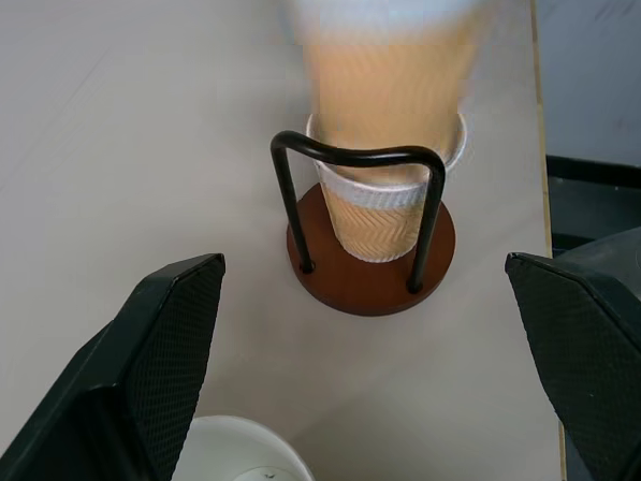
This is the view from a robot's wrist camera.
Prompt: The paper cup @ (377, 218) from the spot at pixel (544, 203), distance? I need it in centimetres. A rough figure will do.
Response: ~14 cm

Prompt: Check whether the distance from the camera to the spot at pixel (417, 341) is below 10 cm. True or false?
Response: False

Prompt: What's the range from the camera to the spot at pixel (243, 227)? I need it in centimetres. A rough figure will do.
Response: ~28 cm

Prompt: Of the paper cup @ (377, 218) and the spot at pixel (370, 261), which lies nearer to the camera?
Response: The paper cup @ (377, 218)

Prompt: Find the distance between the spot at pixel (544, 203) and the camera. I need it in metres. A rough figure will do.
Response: ~0.28 m

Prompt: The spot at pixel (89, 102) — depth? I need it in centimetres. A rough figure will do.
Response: ~36 cm

